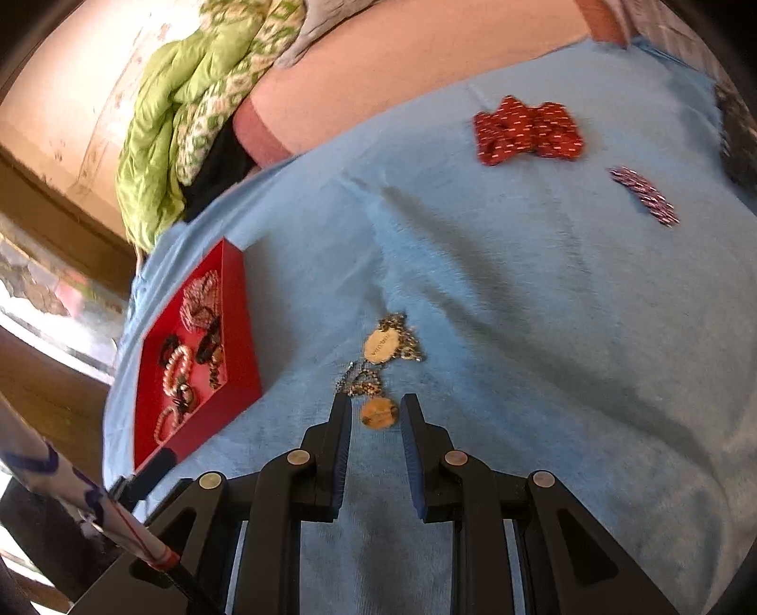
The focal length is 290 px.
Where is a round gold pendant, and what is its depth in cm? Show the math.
Position in the image: (379, 413)
Endpoints: (378, 397), (378, 429)
Apparent span = 429 − 397 = 32 px
True span ≈ 1.8 cm
Depth = focal length × true span ÷ apparent span = 290 × 1.8 ÷ 32 = 16.3 cm
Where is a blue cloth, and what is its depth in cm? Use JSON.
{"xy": [587, 338], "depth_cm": 11.5}
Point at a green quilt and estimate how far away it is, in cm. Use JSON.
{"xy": [182, 118], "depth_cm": 43.2}
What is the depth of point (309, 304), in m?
0.234
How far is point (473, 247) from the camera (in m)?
0.173
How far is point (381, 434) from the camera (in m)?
0.152
